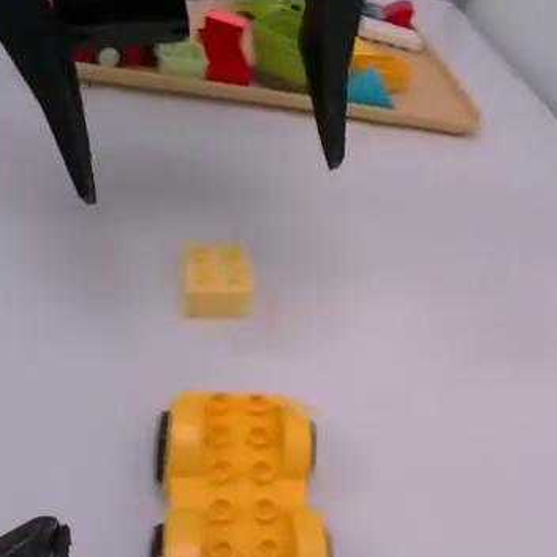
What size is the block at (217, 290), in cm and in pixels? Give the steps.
Actual size ≈ 4.0 cm
Endpoints: (217, 242), (217, 317)
Size in pixels = 317 − 242 = 75 px
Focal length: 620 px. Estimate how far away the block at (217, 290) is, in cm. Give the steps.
Distance from the camera = focal length × actual size ÷ size in pixels = 620 × 4.0 ÷ 75 = 33.1 cm
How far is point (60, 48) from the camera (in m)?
0.217
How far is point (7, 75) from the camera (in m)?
0.411
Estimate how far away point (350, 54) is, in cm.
23.9
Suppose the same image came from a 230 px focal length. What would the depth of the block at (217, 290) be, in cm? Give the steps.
Distance from the camera = focal length × actual size ÷ size in pixels = 230 × 4.0 ÷ 75 = 12.3 cm
